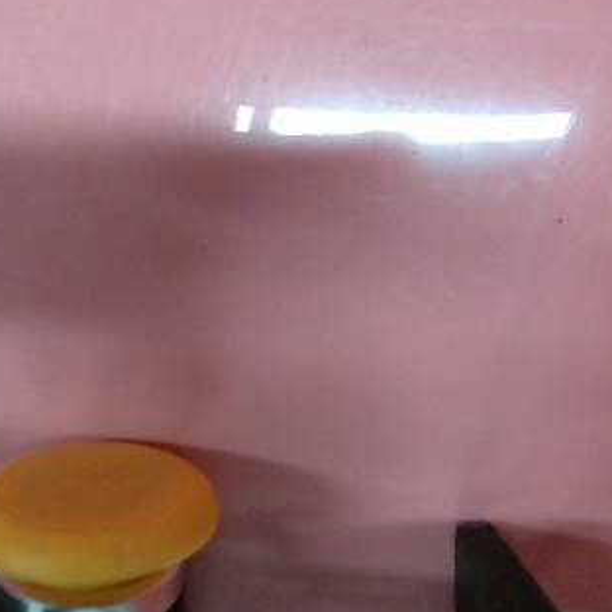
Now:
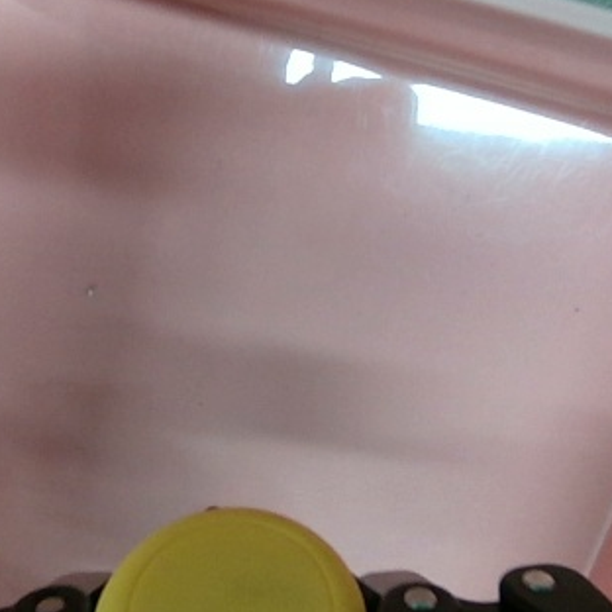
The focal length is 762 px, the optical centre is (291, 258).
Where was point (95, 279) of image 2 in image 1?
out of view
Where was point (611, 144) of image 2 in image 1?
out of view
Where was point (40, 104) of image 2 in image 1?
out of view
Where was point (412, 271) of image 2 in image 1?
[280, 180]
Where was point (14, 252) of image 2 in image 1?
out of view
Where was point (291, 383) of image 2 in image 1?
[100, 388]
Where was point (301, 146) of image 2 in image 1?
out of view
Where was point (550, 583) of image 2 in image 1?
on the gripper
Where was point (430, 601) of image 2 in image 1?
on the gripper
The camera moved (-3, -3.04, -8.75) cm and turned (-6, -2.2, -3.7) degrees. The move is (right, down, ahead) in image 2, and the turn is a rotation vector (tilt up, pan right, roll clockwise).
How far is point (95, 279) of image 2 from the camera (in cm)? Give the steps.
Same point in image 1: out of view, so can't triangulate
Depth ≈ 22.4 cm
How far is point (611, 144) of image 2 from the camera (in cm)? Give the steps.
Same point in image 1: out of view, so can't triangulate
Depth ≈ 20.1 cm
